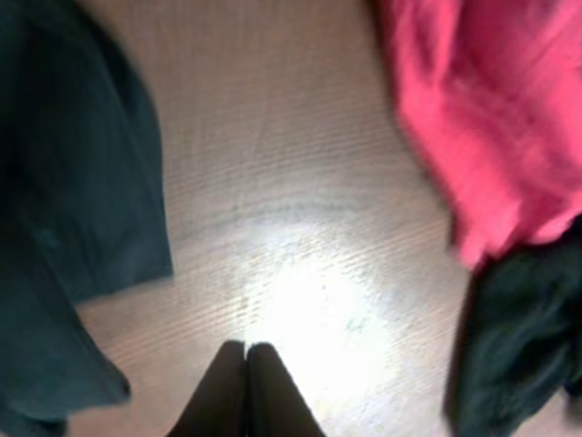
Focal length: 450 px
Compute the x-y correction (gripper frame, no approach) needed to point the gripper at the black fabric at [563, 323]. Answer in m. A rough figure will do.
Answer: 0.17 right, then 0.09 down
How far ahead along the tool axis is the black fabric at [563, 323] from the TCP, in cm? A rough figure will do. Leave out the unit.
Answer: 12
